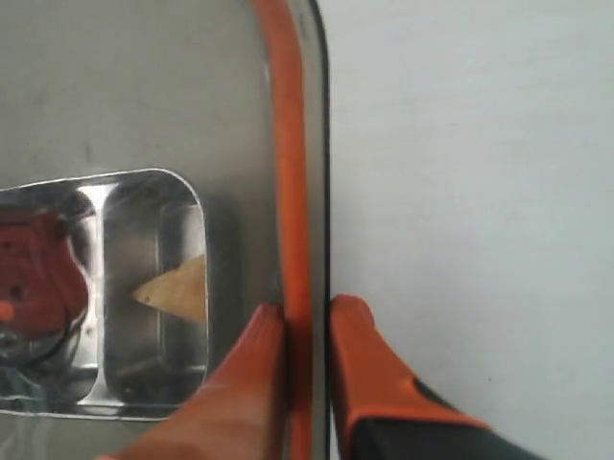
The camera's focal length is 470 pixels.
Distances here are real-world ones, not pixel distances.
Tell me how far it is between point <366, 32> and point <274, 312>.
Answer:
About 26.2 cm
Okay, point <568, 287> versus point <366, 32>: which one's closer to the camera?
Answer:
Point <568, 287>
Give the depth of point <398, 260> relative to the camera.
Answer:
About 29.7 cm
